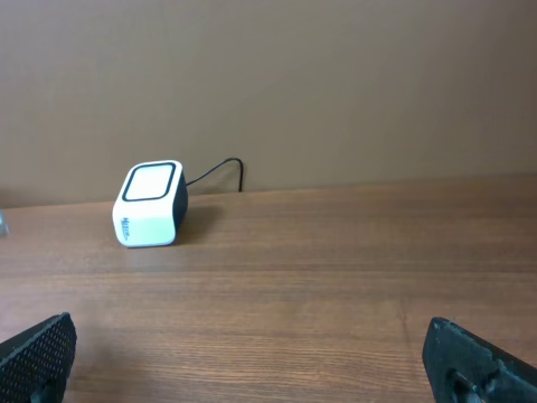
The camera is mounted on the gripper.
Side of the white barcode scanner with respect to the end effector: left or right?
left
How far does the hand need to go straight ahead to be even with the white barcode scanner (millimeters)? Leave out the unit.
384
